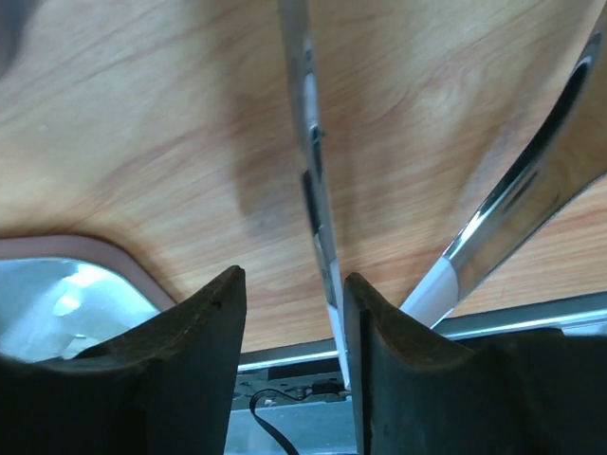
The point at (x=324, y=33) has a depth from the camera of nine centimetres.
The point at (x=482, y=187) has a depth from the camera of thirteen centimetres.
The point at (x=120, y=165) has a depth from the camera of twelve centimetres.
